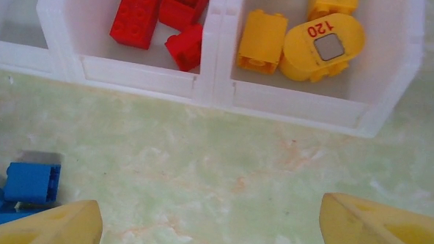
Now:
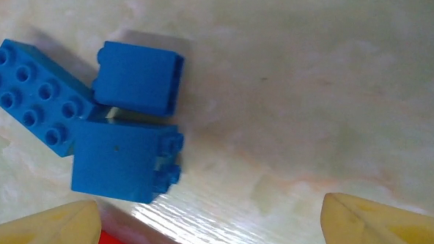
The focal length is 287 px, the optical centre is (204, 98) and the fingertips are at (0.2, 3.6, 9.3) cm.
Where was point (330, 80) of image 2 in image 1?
[138, 170]
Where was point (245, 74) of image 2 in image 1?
[95, 171]
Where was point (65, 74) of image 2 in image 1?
out of view
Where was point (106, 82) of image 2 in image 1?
[11, 186]
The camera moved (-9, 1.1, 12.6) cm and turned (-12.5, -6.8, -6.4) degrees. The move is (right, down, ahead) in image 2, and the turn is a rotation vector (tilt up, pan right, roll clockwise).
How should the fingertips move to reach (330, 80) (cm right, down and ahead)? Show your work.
Same point in image 1: (138, 170)
Lens distortion: small
Corrected for the turn = (138, 170) rotated by (12.5, 6.8, 6.4) degrees = (171, 100)
Parallax in x = 171 - 330 = -159 px
Pixels from centre = 171 - 204 = -33 px
Depth = (focal length * move right - pixels from centre * move ahead) / parallax = (287 * (-9) - (-33) * 12.6) / (-159) = (-2583 - (-415.8)) / (-159) = -2167.2 / (-159) = 13.6 cm
Right of the camera = (x - centre x) * depth / focal length = (330 - 204) * 13.6 / 287 = 6.0 cm
Down from the camera = (y - centre y) * depth / focal length = (80 - 98) * 13.6 / 287 = -0.9 cm
From the fingertips = (right, down, depth) - fingertips = (6.0, -0.9, 13.6) - (0.2, 3.6, 9.3) = (5.8, -4.5, 4.3) cm
Would the fingertips close on that exact spot? no
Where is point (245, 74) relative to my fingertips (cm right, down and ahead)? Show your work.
Same point in image 1: (95, 171)
Lens distortion: small
Corrected for the turn = (95, 171) rotated by (12.5, 6.8, 6.4) degrees = (131, 96)
Parallax in x = 131 - 245 = -114 px
Pixels from centre = 131 - 204 = -73 px
Depth = (focal length * move right - pixels from centre * move ahead) / parallax = (287 * (-9) - (-73) * 12.6) / (-114) = (-2583 - (-919.8)) / (-114) = -1663.2 / (-114) = 14.6 cm
Right of the camera = (x - centre x) * depth / focal length = (245 - 204) * 14.6 / 287 = 2.1 cm
Down from the camera = (y - centre y) * depth / focal length = (74 - 98) * 14.6 / 287 = -1.2 cm
From the fingertips = (right, down, depth) - fingertips = (2.1, -1.2, 14.6) - (0.2, 3.6, 9.3) = (1.9, -4.8, 5.3) cm
Would the fingertips close on that exact spot? no
